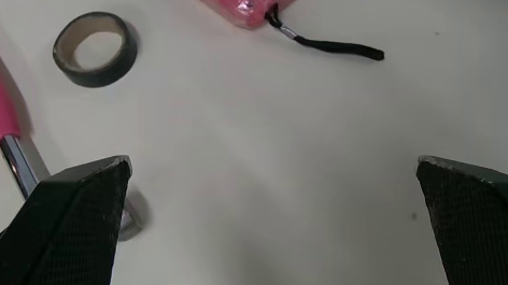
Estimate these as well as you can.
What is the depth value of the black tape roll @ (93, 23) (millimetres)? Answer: 237 millimetres
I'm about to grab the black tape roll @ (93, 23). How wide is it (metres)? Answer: 0.041 metres
